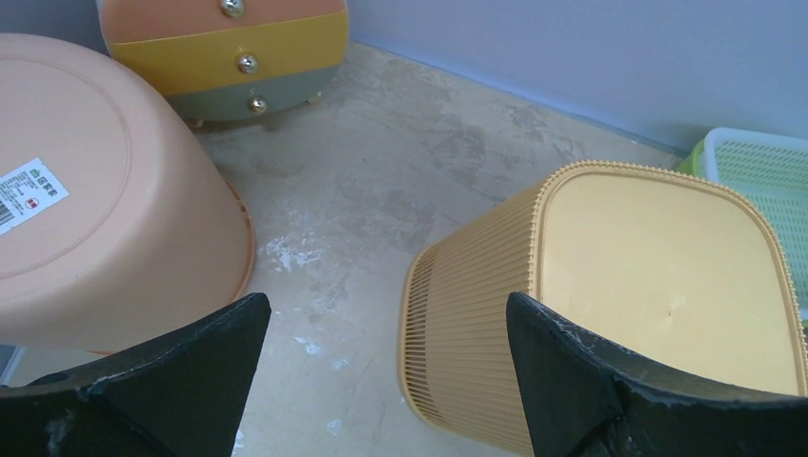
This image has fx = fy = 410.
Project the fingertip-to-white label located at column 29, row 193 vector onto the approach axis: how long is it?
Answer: 10.3 cm.
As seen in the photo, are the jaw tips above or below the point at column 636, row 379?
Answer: Above.
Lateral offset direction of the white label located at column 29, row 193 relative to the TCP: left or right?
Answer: Left.
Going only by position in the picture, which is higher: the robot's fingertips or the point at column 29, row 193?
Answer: The point at column 29, row 193.
